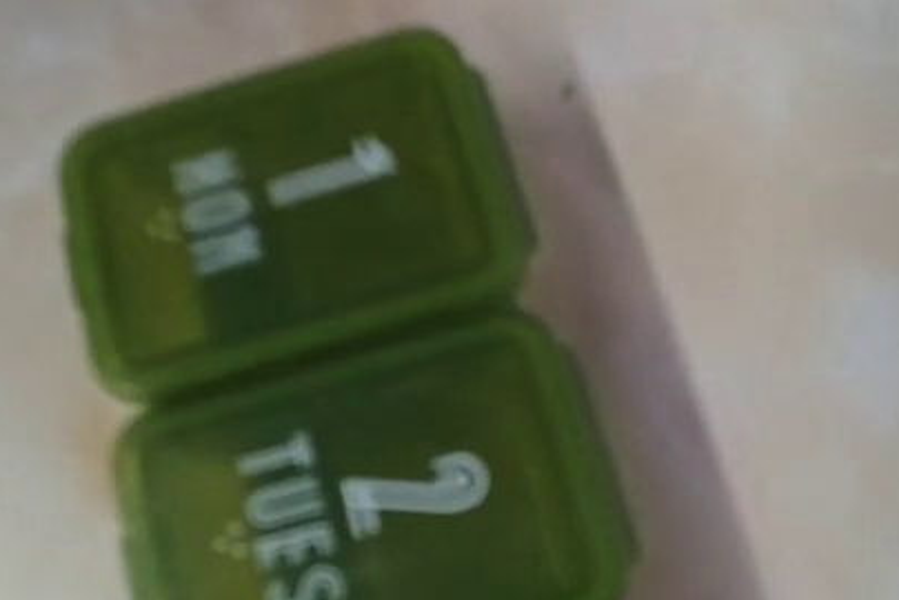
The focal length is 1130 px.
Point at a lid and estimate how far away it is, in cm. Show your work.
Position in the image: (280, 214)
Edge pixels: (74, 273), (505, 150)
Span in pixels = sqrt((505 - 74)**2 + (273 - 150)**2) = 448 px
True span ~ 4.2 cm
Depth = focal length * true span / span in pixels = 1130 * 4.2 / 448 = 10.6 cm
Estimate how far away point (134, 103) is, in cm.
13.2
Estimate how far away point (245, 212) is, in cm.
10.2
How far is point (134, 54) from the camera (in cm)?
13.4
